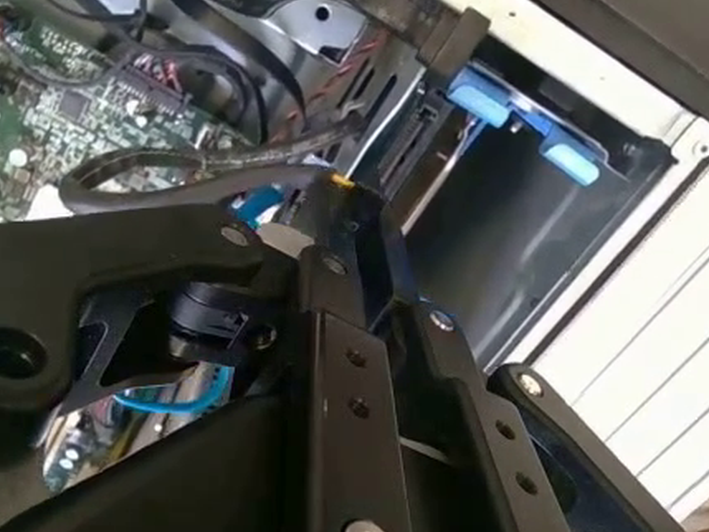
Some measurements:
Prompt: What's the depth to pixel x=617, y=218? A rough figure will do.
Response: 18 centimeters.

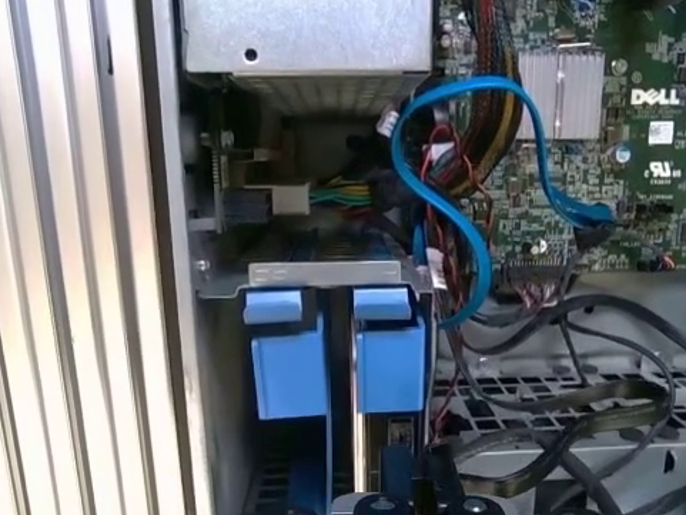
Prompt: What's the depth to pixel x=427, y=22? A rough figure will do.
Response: 15 centimeters.

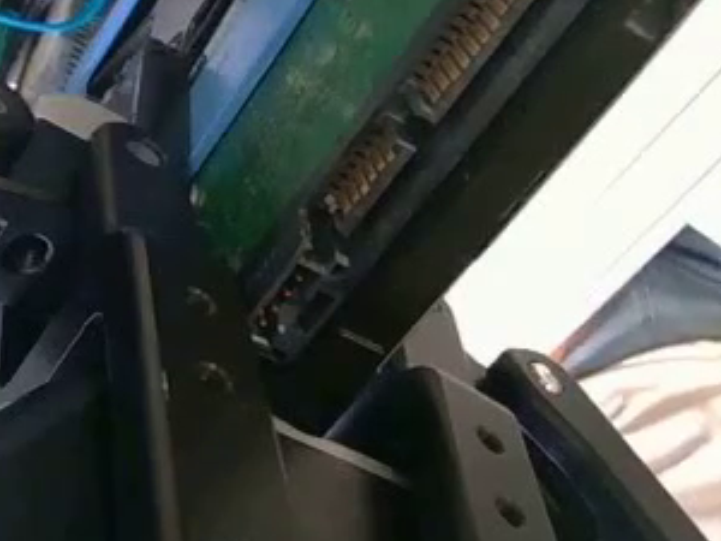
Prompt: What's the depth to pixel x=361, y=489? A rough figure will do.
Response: 10 centimeters.

